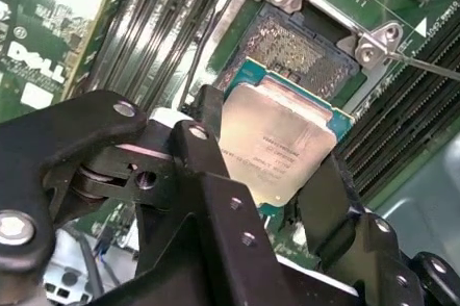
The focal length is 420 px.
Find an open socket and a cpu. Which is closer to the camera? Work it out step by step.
Open socket: pixel (306, 46), depth ~ 18.0 cm
Cpu: pixel (275, 144), depth ~ 14.7 cm
Compare the depths: 14.7 < 18.0
Answer: cpu
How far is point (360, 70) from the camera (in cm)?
18.8
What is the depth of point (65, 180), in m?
0.09
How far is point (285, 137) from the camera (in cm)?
14.6
